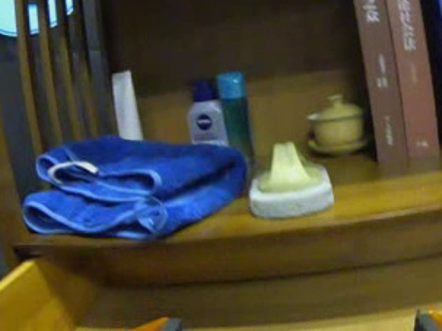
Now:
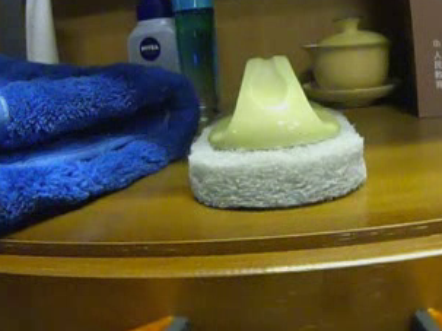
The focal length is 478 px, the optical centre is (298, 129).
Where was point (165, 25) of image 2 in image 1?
[214, 106]
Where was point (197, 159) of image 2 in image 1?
[253, 197]
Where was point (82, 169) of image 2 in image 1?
[196, 205]
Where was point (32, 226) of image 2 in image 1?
[178, 232]
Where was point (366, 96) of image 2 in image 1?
[349, 149]
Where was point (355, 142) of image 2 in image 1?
[327, 186]
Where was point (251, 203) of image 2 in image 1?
[280, 215]
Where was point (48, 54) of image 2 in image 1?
[135, 127]
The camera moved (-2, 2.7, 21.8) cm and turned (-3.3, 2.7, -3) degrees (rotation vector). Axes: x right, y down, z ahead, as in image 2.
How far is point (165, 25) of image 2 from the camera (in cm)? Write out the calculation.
Same point in image 1: (214, 106)
Lens distortion: too large to triangulate
Depth by eye: about 41.1 cm
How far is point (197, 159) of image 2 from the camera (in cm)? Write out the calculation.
Same point in image 1: (253, 197)
Lens distortion: too large to triangulate
Depth by eye: about 18.2 cm
